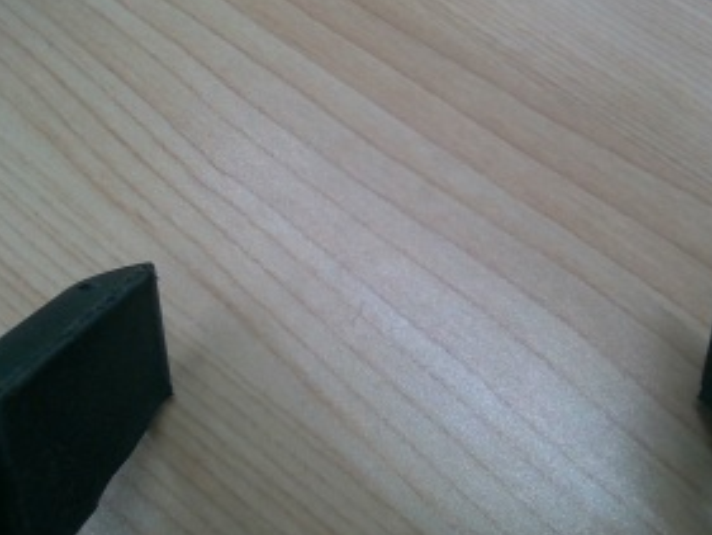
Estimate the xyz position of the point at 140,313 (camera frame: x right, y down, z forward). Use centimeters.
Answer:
(-3.0, 0.6, 7.9)

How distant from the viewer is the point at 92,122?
126mm

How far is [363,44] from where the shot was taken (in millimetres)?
132

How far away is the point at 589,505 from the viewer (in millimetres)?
89

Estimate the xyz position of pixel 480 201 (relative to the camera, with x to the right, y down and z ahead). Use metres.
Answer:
(0.026, -0.014, 0.113)

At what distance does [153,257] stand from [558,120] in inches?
3.59

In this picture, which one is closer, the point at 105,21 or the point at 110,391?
the point at 110,391

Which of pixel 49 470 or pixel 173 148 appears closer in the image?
pixel 49 470

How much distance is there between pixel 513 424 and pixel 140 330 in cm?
6.2

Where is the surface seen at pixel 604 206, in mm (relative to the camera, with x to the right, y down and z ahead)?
(51, -13, 111)

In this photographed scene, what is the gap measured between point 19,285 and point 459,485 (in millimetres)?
91

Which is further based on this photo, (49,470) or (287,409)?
(287,409)

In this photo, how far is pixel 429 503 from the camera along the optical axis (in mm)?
90

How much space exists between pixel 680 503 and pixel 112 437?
0.088 metres

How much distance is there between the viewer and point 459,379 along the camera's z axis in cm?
9.8

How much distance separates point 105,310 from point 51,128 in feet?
0.248

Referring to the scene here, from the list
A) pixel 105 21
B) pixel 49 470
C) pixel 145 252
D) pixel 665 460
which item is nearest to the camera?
pixel 49 470

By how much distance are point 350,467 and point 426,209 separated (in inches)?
2.04

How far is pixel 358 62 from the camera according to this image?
0.425 feet

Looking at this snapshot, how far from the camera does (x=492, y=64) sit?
0.418 feet

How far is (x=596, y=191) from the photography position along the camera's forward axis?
0.112 meters

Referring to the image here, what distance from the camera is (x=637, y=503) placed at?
0.088 m

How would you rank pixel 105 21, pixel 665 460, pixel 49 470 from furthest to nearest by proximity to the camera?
pixel 105 21 > pixel 665 460 > pixel 49 470
